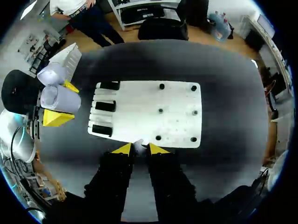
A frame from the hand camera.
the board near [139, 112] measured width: 14.7 cm
